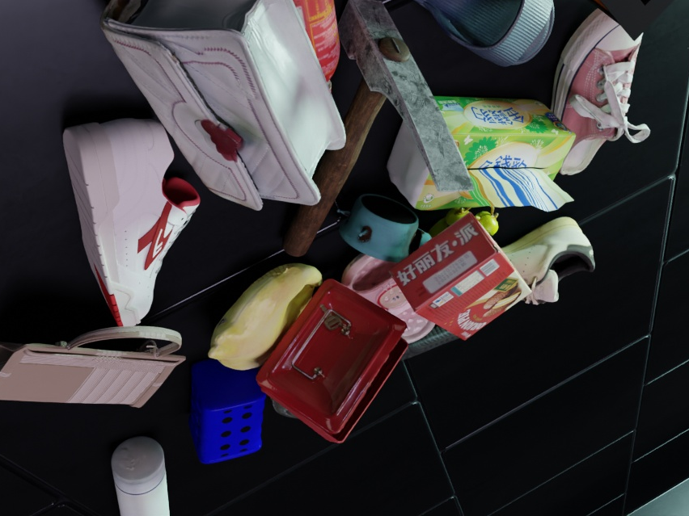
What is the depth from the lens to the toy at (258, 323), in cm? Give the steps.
Edges: (304, 263), (226, 367)
Physical span parallel to the image plane ≈ 15.4 cm
Span in the image = sqrt((304 - 226)^2 + (367 - 263)^2) = 130 px
Focal length ≈ 740 px
Depth = focal length * physical span / span in the image = 740 * 15.4 / 130 = 87.7 cm
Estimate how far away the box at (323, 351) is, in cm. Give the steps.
Edges: (373, 303), (294, 416)
Physical span parallel to the image plane ≈ 16.8 cm
Span in the image = sqrt((373 - 294)^2 + (416 - 303)^2) = 138 px
Depth = focal length * physical span / span in the image = 740 * 16.8 / 138 = 90.1 cm
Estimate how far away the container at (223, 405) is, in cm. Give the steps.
Edges: (212, 359), (212, 464)
Physical span parallel to the image plane ≈ 13.4 cm
Span in the image = 464 - 359 = 105 px
Depth = focal length * physical span / span in the image = 740 * 13.4 / 105 = 94.4 cm
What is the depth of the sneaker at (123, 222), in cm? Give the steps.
Edges: (95, 122), (135, 325)
Physical span parallel to the image plane ≈ 19.6 cm
Span in the image = sqrt((135 - 95)^2 + (325 - 122)^2) = 207 px
Depth = focal length * physical span / span in the image = 740 * 19.6 / 207 = 70.1 cm
